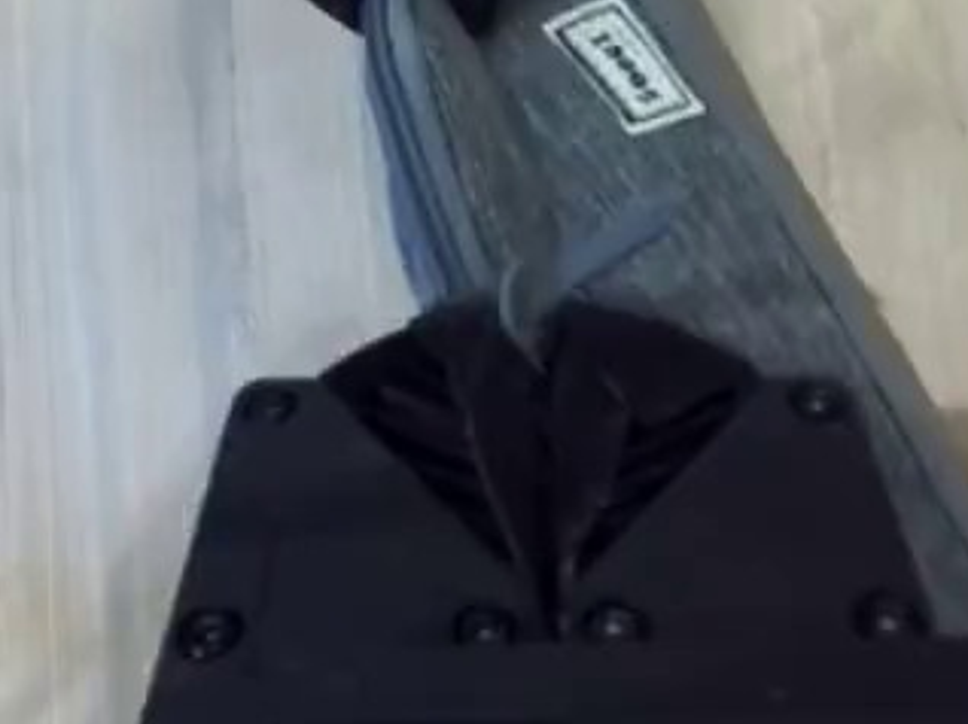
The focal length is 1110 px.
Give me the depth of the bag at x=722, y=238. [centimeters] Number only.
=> 22.4
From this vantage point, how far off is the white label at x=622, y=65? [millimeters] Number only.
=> 234
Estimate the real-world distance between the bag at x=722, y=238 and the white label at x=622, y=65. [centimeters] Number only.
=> 4.3
